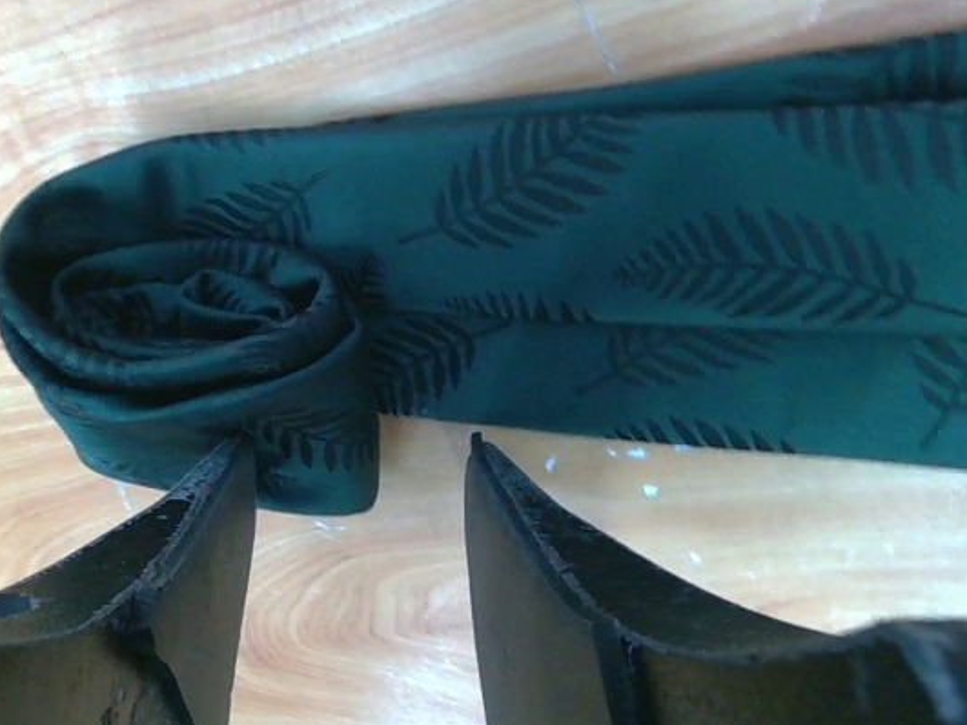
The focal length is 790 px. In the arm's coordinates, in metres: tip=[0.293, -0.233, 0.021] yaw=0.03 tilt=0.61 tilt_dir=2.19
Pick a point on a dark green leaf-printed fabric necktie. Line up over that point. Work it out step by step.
Dark green leaf-printed fabric necktie: at (782, 255)
Spot straight below the gripper: (361, 456)
Offset right in the picture ≈ 0.063 m
Offset up in the picture ≈ 0.047 m
Picture right, in the arm's axes = (cos(yaw), sin(yaw)) = (cos(0.03), sin(0.03)) = (1.000, 0.030)
Picture up, in the arm's axes = (-sin(yaw), cos(yaw)) = (-0.030, 1.000)
Move = offset right * picture right + offset up * picture up = 0.063 * (1.000, 0.030) + 0.047 * (-0.030, 1.000) = (0.062, 0.049) m
Goal = tip + move = (0.293, -0.233) + (0.062, 0.049) = (0.355, -0.184) m
Length of the move = sqrt(0.062^2 + 0.049^2) = 0.079 m
Lined up before moving (within 0.02 m)? 0.079 >= 0.02, so no
